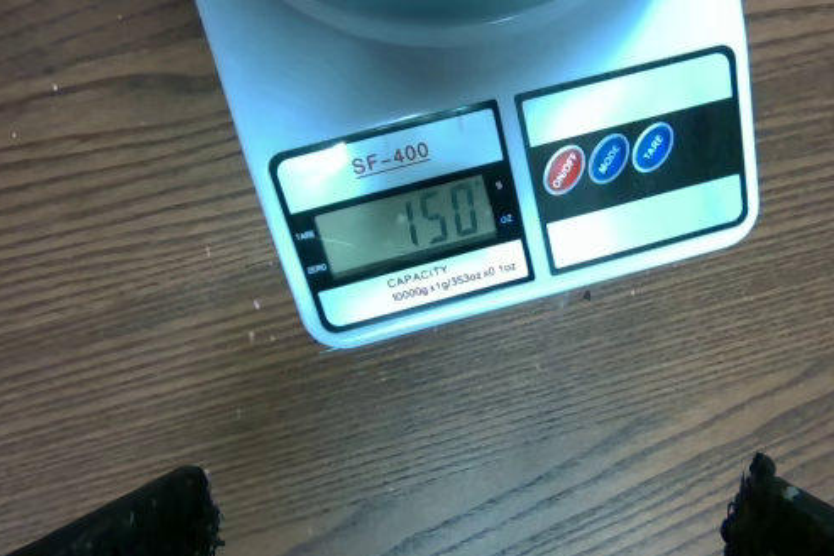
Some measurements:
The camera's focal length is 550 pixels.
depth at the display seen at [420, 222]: 16.6 cm.
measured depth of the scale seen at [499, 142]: 16.2 cm.
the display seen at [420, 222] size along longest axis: 5.1 cm.
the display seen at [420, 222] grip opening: 2.0 cm.
